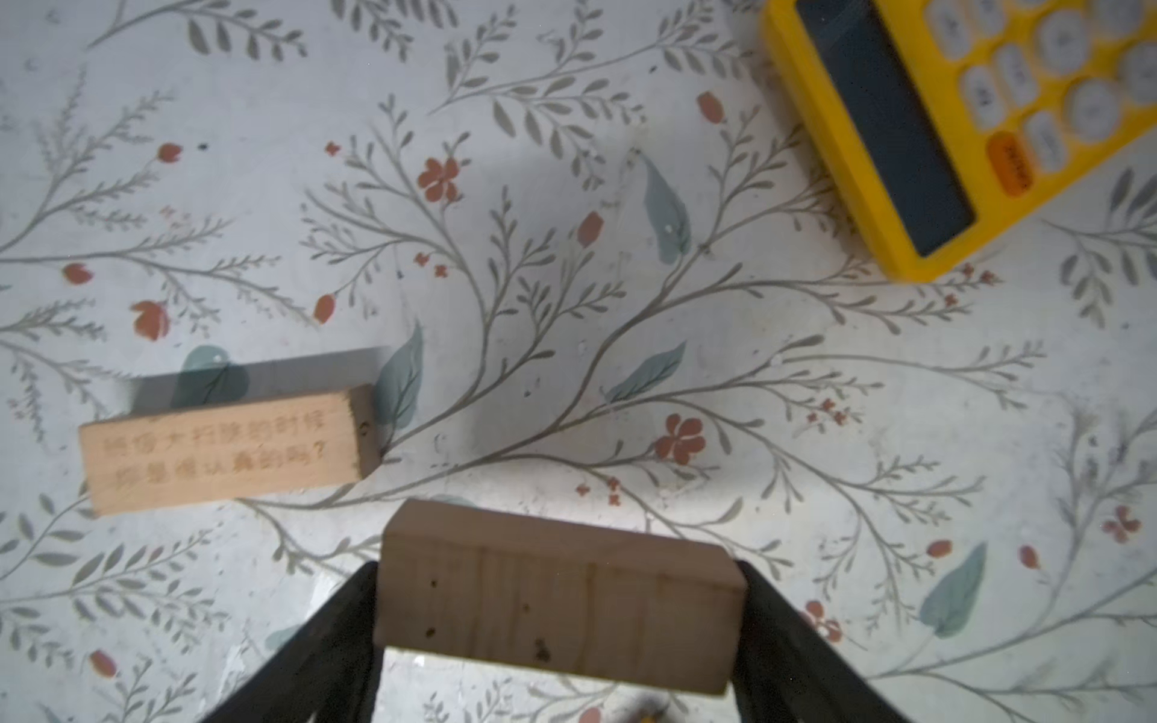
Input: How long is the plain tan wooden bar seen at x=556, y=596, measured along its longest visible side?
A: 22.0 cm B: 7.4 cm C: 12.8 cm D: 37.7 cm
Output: B: 7.4 cm
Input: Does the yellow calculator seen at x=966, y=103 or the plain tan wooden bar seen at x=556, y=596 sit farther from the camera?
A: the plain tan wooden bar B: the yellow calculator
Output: B: the yellow calculator
